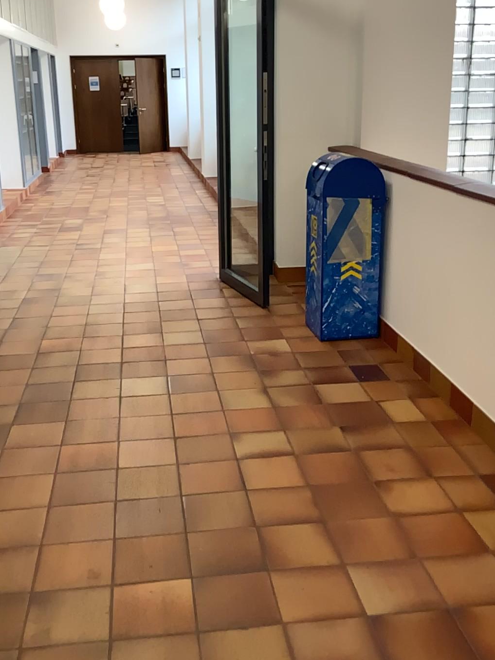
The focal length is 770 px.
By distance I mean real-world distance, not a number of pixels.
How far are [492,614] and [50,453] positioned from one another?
1.84 m

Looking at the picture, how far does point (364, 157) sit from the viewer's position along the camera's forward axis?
4.53 metres

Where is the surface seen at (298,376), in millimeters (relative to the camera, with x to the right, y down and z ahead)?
(269, 247, 4120)

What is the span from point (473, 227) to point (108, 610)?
7.18ft

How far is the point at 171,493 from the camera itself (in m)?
2.97

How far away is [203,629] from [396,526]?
2.71ft

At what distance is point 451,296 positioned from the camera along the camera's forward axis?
12.2 feet

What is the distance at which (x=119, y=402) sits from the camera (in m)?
3.77

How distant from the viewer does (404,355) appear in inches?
172

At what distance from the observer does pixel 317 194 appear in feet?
15.1

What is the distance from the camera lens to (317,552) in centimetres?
260

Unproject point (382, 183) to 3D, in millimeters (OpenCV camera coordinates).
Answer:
(769, -835, 4401)

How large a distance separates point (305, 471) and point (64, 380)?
152 centimetres

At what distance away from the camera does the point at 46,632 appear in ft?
7.35

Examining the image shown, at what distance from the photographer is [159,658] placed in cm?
214

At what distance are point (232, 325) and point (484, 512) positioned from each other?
2379 millimetres

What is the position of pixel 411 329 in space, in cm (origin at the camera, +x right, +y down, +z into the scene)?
(90, 0, 430)
